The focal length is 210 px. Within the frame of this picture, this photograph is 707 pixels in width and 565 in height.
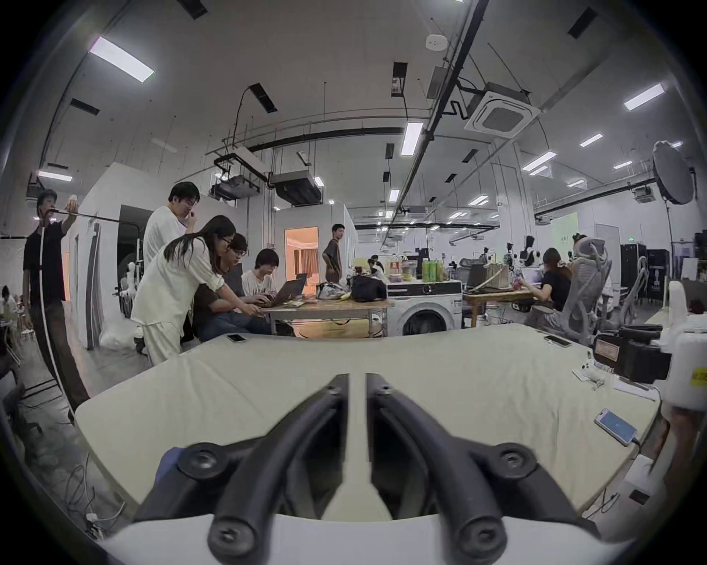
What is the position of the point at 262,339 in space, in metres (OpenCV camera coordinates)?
(-0.535, 0.331, 1.126)

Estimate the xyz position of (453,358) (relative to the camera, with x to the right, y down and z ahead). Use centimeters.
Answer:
(42.0, 32.0, 78.7)

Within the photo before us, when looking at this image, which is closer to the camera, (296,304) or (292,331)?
(296,304)

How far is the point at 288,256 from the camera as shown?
6566mm

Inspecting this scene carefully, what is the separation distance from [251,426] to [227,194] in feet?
20.90

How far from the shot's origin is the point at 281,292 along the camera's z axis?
1.29 metres

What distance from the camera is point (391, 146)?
6057 millimetres

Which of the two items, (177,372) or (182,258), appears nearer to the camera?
(177,372)

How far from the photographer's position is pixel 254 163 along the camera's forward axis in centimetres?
374.2

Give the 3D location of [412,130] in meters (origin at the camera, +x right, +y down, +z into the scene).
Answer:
(1.041, -2.700, 2.974)

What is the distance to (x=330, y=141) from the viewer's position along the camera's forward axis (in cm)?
571.7

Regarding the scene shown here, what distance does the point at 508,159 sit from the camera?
15.967 feet

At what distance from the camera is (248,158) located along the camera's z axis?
3.45 m

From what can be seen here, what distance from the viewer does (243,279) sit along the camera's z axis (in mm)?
1772

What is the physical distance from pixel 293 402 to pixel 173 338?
34.43 inches

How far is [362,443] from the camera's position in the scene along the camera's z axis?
14.86 inches

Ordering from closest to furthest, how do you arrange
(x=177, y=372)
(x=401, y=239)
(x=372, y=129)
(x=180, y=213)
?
(x=177, y=372), (x=180, y=213), (x=372, y=129), (x=401, y=239)

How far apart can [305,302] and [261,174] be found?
16.800ft

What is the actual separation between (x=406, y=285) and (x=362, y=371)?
0.86 meters

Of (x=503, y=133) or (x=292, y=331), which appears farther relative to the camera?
(x=503, y=133)

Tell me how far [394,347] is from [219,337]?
1042 mm

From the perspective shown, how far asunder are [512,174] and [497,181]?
59.9 centimetres

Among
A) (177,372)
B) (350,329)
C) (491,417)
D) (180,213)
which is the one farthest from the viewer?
(350,329)
